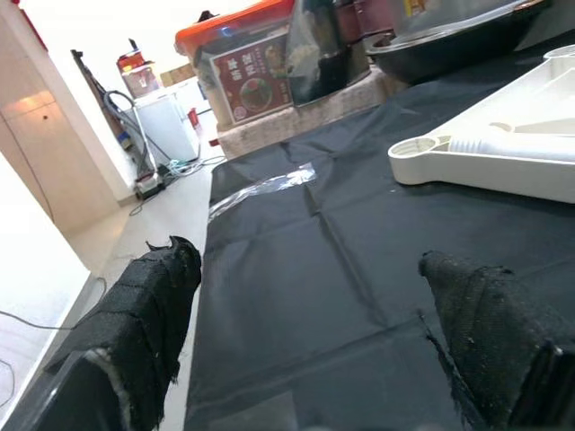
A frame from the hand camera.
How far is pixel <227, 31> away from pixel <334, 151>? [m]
~0.574m

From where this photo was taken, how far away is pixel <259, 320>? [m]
~0.306m

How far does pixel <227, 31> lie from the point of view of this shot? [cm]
~94.8cm

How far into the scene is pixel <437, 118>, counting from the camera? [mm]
~553mm

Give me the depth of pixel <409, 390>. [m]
~0.211m

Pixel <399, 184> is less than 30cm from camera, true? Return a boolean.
False

